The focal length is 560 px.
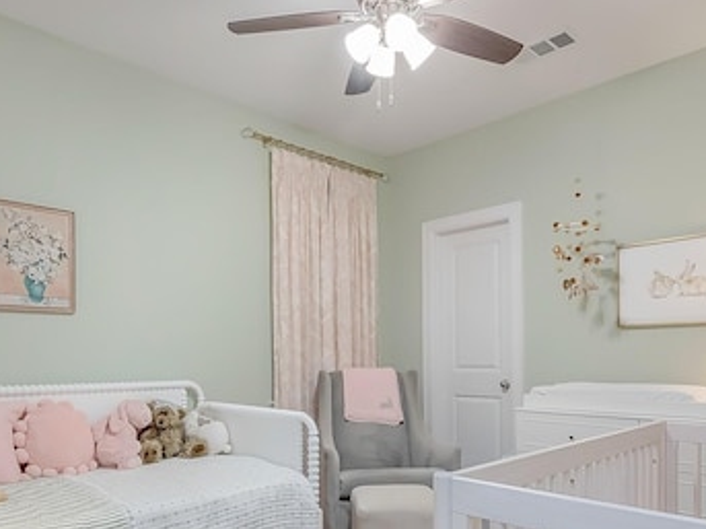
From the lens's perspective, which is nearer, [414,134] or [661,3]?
[661,3]

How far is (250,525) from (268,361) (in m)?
1.40

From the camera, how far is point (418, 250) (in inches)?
160

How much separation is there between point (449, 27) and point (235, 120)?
1655 millimetres

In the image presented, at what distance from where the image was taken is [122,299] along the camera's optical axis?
2812 millimetres

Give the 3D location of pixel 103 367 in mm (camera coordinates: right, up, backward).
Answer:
(-1192, -508, -2691)

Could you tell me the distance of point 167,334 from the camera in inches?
116

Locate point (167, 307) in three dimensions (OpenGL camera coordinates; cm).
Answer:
(-97, -24, -298)

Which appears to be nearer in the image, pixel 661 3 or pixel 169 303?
pixel 661 3

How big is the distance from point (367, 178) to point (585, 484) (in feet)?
10.2

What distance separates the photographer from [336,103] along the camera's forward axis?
11.1 feet

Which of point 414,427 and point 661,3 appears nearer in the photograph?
point 661,3

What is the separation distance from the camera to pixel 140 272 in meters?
2.90

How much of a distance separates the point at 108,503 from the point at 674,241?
2.73m

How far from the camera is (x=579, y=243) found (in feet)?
10.4

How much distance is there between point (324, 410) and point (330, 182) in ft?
4.99

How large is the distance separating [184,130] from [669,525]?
2993 mm

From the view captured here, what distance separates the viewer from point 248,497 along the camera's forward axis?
2019 mm

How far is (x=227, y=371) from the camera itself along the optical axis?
3.16 meters

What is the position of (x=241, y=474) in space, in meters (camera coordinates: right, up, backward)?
(-0.44, -0.85, -2.17)

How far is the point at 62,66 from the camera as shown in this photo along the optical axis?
2756mm

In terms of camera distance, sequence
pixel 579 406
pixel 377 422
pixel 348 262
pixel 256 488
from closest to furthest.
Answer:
pixel 256 488 < pixel 579 406 < pixel 377 422 < pixel 348 262

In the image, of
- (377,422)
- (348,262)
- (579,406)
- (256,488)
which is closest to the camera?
(256,488)
